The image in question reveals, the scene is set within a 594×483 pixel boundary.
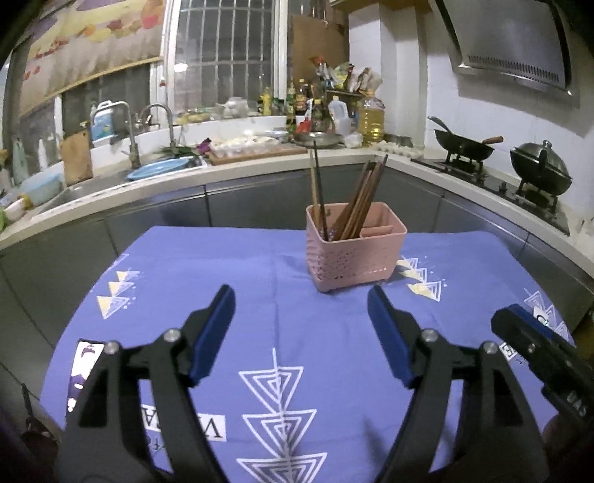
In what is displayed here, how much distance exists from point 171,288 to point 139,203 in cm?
42.0

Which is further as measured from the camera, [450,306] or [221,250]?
[221,250]

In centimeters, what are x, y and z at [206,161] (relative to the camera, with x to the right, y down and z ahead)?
(-35.9, -28.5, 79.2)

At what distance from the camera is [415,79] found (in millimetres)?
1005

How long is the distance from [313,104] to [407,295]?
1.172 m

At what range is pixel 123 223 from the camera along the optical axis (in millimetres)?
593

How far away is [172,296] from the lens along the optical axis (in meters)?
0.350

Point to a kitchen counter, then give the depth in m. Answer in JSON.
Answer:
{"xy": [185, 178], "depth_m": 0.648}

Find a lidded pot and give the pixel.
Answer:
(540, 172)

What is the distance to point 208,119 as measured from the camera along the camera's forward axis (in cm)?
106.2

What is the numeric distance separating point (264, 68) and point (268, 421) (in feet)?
5.488

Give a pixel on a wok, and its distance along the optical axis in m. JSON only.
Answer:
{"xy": [464, 146], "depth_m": 0.706}

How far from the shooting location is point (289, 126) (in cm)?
121.0

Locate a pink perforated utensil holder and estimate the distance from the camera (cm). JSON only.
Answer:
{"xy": [355, 250], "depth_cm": 35.0}

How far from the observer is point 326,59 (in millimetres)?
1199

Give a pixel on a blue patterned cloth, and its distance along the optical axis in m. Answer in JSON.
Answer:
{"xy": [297, 334], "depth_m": 0.309}

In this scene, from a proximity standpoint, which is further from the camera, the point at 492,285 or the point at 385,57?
the point at 385,57

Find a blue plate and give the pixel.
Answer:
(158, 168)

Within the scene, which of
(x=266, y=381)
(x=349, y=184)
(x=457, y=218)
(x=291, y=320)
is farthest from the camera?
(x=349, y=184)

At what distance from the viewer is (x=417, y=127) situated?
1136mm

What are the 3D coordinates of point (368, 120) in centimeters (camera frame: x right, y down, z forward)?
(36.5, -62.3, 109.8)

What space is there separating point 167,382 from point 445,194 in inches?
35.58

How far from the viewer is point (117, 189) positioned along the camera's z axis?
22.25 inches
